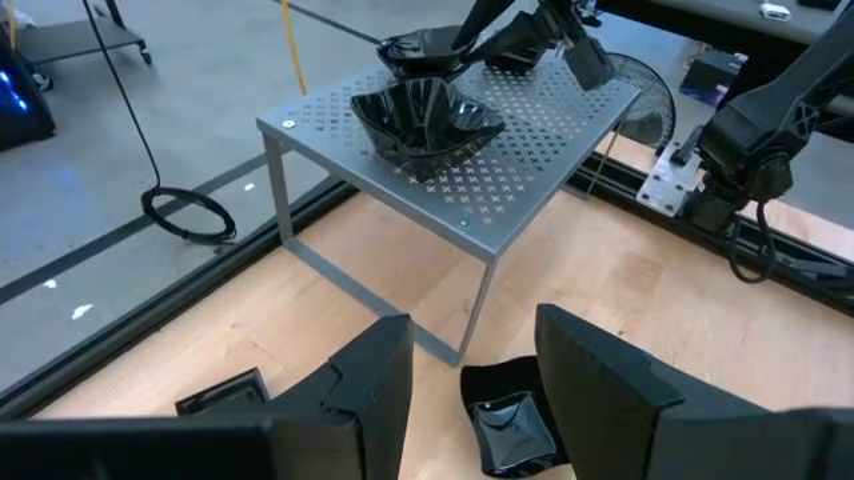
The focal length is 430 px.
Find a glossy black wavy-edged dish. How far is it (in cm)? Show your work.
Position in the image: (416, 54)
Opposite edges: (378, 53), (465, 53)
Size in pixels = 465 - 378 = 87 px
True size ~ 7.9 cm
Distance from the camera = focal length * true size / size in pixels = 430 * 7.9 / 87 = 39.0 cm
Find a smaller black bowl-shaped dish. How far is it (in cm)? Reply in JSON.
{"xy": [431, 127], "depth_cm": 35.9}
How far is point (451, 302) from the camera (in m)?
0.43
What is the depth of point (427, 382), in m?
0.37
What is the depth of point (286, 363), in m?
0.37
